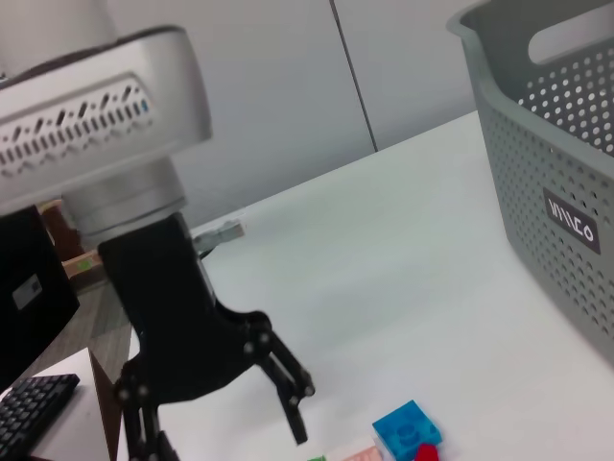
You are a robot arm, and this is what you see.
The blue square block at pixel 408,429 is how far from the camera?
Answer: Depth: 364 mm.
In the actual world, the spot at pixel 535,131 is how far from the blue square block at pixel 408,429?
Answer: Roughly 194 mm in a straight line.
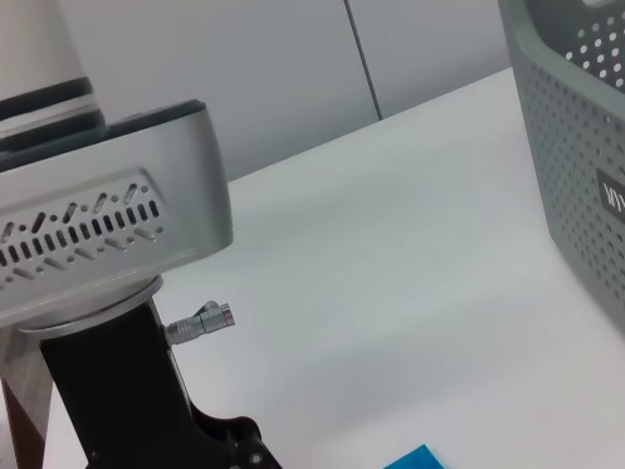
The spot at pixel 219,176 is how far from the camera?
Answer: Depth: 235 mm.
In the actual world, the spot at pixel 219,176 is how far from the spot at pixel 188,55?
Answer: Roughly 539 mm in a straight line.
